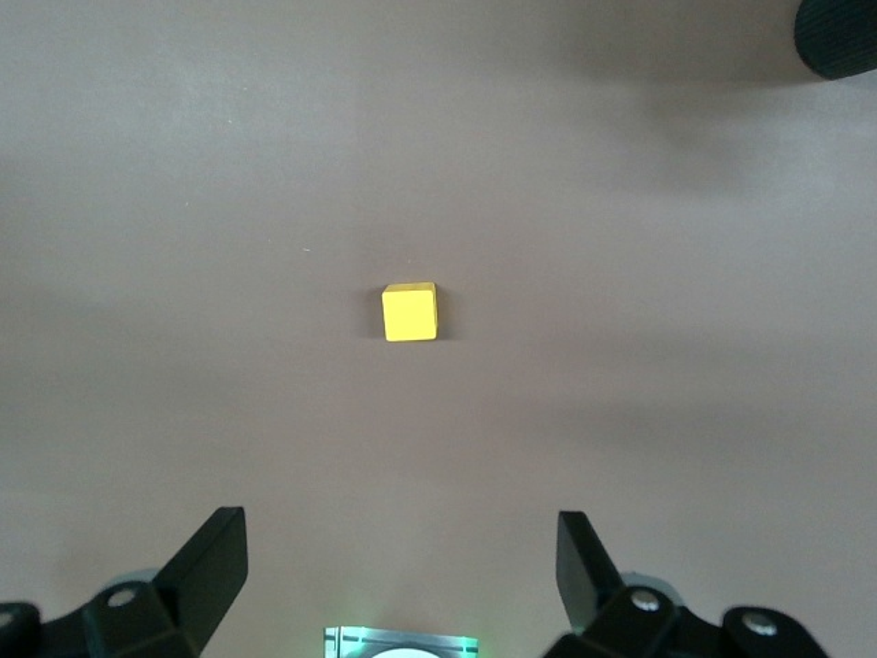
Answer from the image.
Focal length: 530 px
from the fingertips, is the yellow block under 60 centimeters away yep
